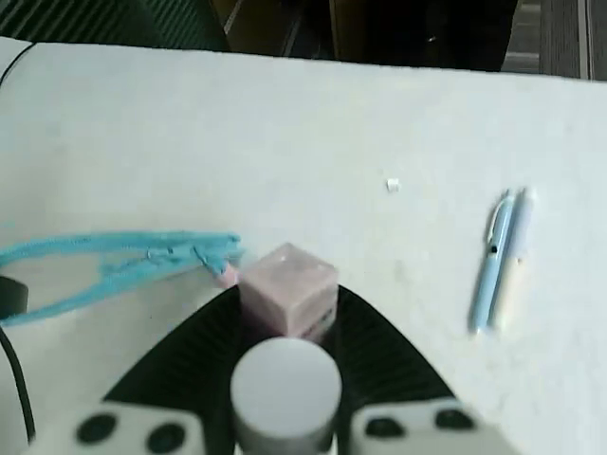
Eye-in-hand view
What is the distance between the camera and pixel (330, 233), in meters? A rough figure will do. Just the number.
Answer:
0.41
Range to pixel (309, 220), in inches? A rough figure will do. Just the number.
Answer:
17
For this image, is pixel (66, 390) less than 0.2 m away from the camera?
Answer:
no
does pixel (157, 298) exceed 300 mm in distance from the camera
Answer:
yes
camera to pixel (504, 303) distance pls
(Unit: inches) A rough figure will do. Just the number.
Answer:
14
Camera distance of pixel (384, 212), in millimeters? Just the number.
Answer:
412
